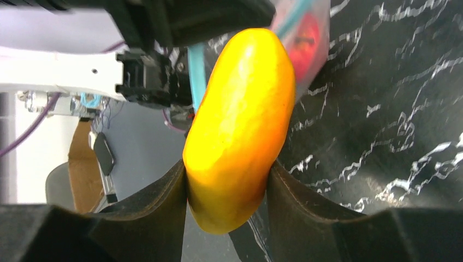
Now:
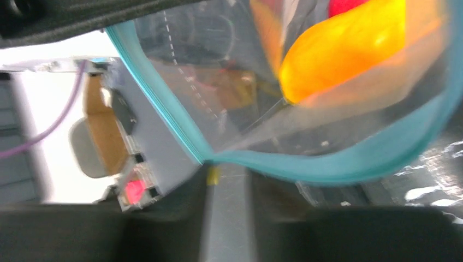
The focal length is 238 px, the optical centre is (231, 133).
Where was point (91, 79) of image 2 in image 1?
[82, 124]
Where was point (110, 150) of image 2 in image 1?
[85, 195]
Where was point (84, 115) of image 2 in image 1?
[67, 160]
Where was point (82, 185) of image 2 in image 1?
hidden
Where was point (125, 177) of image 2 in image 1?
hidden
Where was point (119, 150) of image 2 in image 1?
[94, 196]
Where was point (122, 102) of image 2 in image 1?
[106, 144]
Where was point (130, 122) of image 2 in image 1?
[110, 164]
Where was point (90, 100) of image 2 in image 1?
[77, 144]
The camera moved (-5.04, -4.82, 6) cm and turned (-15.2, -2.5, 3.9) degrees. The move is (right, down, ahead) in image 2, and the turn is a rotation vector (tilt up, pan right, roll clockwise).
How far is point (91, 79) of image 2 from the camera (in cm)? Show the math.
In image 1: (82, 124)
Lens distortion: small
Corrected for the turn = (82, 124) rotated by (15.2, 2.5, -3.9) degrees = (88, 70)
Disparity in y = 70 − 79 = -9 px, too small to triangulate
Estimated depth ≈ 104.4 cm
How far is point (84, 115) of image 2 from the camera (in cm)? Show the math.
In image 1: (67, 160)
Lens distortion: small
Corrected for the turn = (67, 160) rotated by (15.2, 2.5, -3.9) degrees = (82, 107)
Disparity in y = 107 − 115 = -8 px, too small to triangulate
Estimated depth ≈ 118.6 cm
